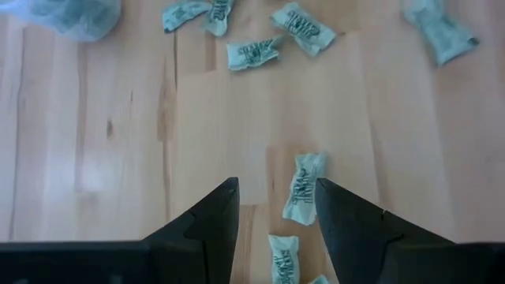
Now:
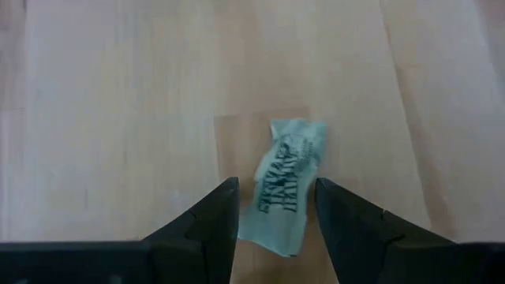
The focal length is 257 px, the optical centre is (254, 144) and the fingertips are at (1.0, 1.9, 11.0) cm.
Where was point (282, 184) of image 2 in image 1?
[303, 189]
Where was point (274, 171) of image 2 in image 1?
[298, 183]
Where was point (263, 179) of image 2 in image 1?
[293, 188]
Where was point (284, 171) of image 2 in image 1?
[303, 183]
